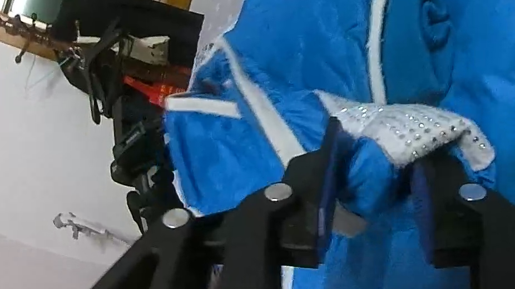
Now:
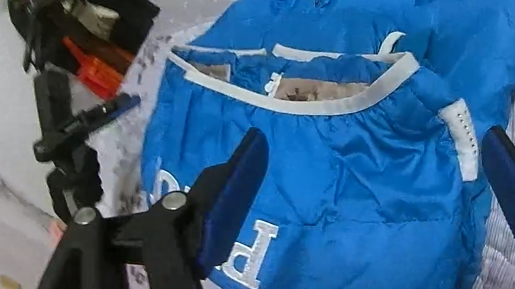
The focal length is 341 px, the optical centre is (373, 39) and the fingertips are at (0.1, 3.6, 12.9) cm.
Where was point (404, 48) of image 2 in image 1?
out of view
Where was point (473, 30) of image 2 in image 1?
out of view
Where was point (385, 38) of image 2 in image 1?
out of view
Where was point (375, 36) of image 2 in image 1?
out of view
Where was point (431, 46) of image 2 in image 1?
out of view
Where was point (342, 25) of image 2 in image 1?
out of view
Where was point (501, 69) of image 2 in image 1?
out of view
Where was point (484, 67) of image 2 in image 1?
[505, 0]
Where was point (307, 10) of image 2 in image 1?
out of view
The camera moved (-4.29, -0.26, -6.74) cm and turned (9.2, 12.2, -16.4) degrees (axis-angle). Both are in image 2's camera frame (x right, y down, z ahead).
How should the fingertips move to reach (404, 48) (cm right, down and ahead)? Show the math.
Same point in image 1: out of view, so can't triangulate
Depth by eye ~ 23.8 cm
Right of the camera = (x - centre x) * depth / focal length = (404 - 373) * 23.8 / 341 = 2.2 cm
Down from the camera = (y - centre y) * depth / focal length = (48 - 39) * 23.8 / 341 = 0.6 cm
From the fingertips = (right, down, depth) - fingertips = (2.2, 0.6, 23.8) - (0.1, 3.6, 12.9) = (2.1, -3.0, 10.9) cm
Between the fingers? no
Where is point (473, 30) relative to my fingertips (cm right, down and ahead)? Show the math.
Same point in image 1: out of view, so can't triangulate
Depth by eye ~ 20.6 cm
Right of the camera ~ 6.2 cm
Down from the camera ~ -0.5 cm
From the fingertips = (right, down, depth) - fingertips = (6.2, -0.5, 20.6) - (0.1, 3.6, 12.9) = (6.1, -4.1, 7.7) cm
Between the fingers? no
